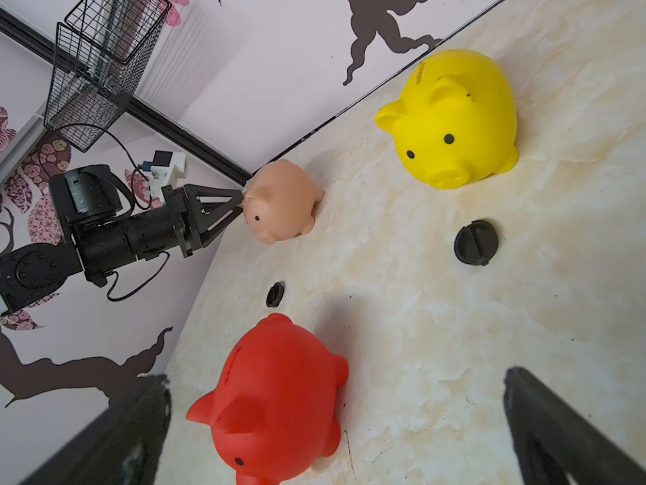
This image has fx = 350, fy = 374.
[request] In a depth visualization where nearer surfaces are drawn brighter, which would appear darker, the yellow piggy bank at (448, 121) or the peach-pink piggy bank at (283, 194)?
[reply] The peach-pink piggy bank
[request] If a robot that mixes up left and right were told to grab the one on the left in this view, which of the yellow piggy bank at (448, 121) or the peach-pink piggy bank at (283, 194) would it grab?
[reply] The yellow piggy bank
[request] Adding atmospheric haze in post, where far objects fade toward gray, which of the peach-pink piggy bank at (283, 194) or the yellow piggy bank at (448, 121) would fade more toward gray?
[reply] The peach-pink piggy bank
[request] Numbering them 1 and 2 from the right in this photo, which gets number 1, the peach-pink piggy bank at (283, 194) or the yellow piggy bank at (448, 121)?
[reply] The yellow piggy bank
